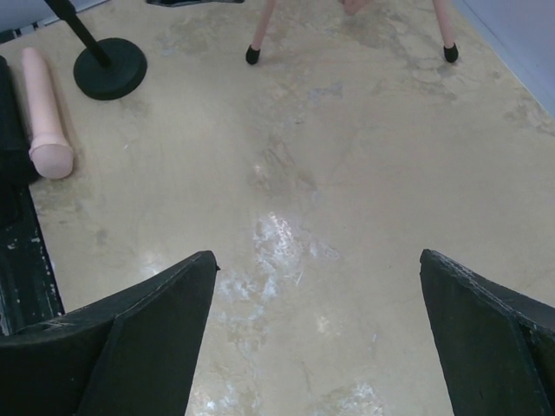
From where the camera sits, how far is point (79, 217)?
541mm

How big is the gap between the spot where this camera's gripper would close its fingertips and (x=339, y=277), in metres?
0.327

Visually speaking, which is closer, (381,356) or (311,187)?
(381,356)

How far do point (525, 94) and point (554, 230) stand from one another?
209 millimetres

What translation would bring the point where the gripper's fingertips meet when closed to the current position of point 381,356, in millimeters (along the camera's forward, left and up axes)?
(276, -107, -145)

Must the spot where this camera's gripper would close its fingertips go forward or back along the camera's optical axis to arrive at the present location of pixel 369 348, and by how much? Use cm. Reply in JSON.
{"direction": "forward", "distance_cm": 28.1}

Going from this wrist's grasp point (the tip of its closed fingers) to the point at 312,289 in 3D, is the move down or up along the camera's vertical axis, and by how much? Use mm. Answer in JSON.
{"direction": "down", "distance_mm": 72}

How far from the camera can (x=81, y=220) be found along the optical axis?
540 millimetres

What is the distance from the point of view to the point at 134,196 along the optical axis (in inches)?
21.31

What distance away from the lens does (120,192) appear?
1.793 ft

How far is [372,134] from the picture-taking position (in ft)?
1.720

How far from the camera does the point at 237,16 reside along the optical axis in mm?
633

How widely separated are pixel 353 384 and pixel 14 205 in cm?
50.3

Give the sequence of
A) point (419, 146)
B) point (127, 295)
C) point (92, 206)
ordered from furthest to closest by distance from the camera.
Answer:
point (92, 206) → point (419, 146) → point (127, 295)

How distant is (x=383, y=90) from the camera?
0.547 m

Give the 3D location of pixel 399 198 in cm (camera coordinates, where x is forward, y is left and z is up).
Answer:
(48.7, -16.3, 1.3)

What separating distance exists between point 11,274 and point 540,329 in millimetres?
602

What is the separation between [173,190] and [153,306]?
17.96 inches

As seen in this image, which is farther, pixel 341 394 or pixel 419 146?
pixel 419 146

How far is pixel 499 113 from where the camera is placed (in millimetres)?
508

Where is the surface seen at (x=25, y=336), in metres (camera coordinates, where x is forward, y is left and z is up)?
(0.072, 0.045, -0.023)

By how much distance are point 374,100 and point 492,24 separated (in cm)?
23.7

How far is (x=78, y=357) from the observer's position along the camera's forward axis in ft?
0.226

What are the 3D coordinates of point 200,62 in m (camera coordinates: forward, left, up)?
(0.608, 0.118, 0.227)

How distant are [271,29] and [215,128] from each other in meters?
0.199

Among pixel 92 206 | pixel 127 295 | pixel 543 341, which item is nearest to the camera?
pixel 543 341
